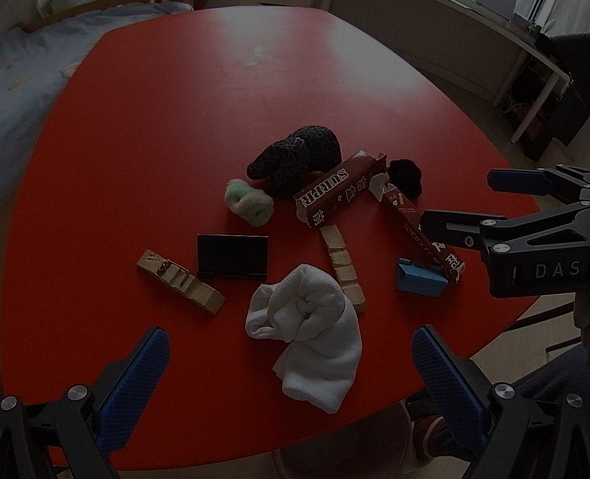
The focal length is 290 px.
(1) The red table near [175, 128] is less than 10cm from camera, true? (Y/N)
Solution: N
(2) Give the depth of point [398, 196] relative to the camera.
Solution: I'd estimate 19.4cm.
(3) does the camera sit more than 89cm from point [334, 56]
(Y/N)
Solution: N
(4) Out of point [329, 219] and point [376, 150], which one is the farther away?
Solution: Point [376, 150] is deeper.
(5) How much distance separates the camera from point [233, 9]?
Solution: About 48.1cm.
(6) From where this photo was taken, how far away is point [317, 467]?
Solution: 43.5cm or so.
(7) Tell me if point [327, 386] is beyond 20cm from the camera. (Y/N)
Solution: N
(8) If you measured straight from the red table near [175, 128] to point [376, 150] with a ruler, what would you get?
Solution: Looks like 17.9cm.
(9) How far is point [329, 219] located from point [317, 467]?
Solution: Estimated: 51.5cm.
